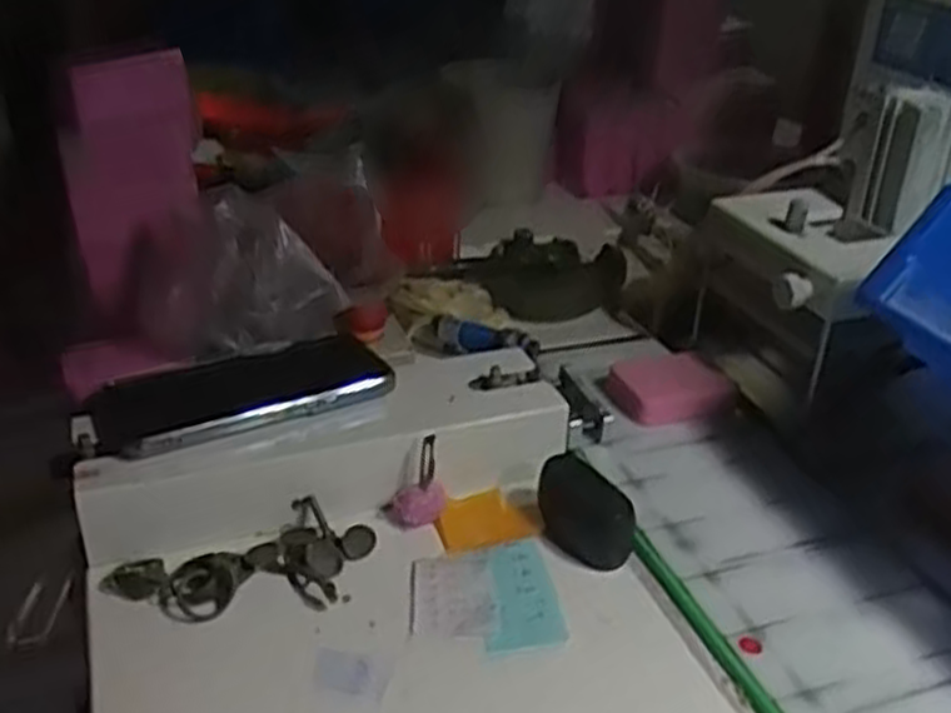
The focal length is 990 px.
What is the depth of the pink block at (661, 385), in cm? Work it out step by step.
Endpoints: (607, 395), (732, 382)
True size ≈ 7.6 cm
Size in the image = √((732 − 607)² + (395 − 382)²) = 126 px
Distance = focal length × true size / size in the image = 990 × 7.6 / 126 = 59.7 cm
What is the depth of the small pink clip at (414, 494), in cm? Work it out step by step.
Endpoints: (435, 435), (387, 517)
True size ≈ 4.9 cm
Size in the image = √((435 − 387)² + (517 − 435)²) = 95 px
Distance = focal length × true size / size in the image = 990 × 4.9 / 95 = 51.1 cm
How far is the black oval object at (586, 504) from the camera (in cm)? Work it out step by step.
Endpoints: (540, 474), (632, 551)
True size ≈ 6.1 cm
Size in the image = √((632 − 540)² + (551 − 474)²) = 120 px
Distance = focal length × true size / size in the image = 990 × 6.1 / 120 = 50.3 cm
